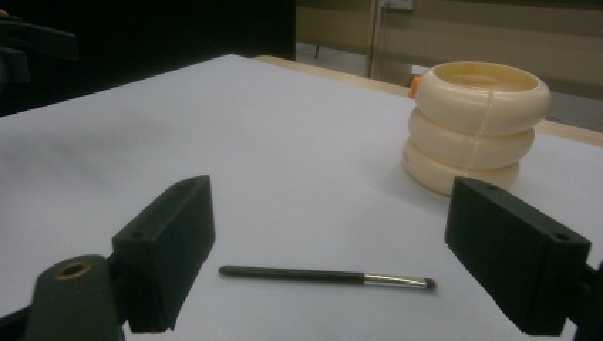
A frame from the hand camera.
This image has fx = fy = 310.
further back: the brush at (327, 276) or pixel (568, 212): pixel (568, 212)
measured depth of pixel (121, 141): 38.6 cm
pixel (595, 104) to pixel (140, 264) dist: 247.3 cm
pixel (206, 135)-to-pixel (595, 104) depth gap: 138.6 cm
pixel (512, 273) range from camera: 7.5 cm
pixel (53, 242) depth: 25.5 cm
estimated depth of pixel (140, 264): 6.3 cm
